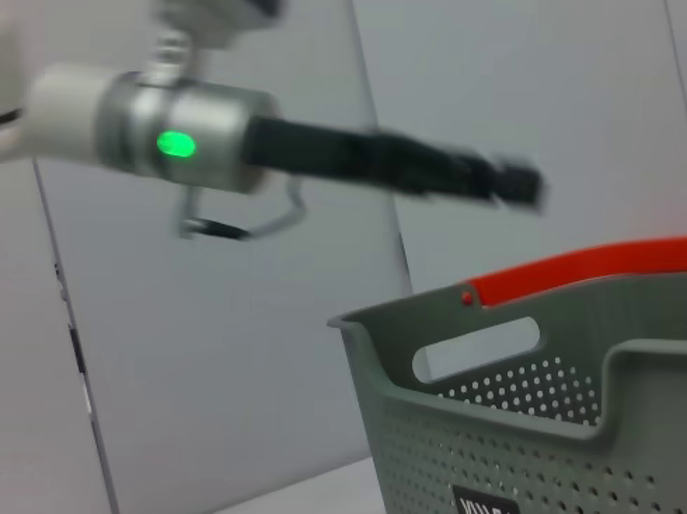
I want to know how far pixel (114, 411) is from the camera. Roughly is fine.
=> approximately 82 cm
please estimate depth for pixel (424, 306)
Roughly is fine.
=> approximately 61 cm
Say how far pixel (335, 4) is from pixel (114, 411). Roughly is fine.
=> approximately 49 cm
